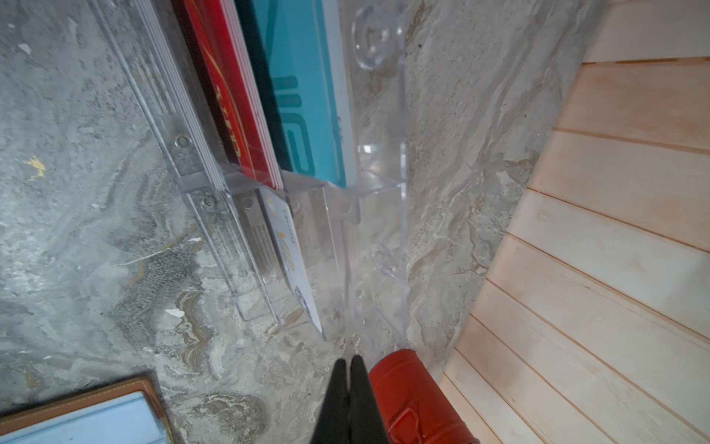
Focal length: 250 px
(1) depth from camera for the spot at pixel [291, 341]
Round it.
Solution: 26 centimeters
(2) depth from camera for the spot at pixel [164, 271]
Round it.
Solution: 18 centimeters
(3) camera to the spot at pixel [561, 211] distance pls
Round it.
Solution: 31 centimeters
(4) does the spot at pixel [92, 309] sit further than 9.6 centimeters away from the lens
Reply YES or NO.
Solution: YES
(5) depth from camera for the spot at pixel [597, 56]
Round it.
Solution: 27 centimeters
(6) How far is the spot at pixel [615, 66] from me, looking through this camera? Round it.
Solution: 26 centimeters
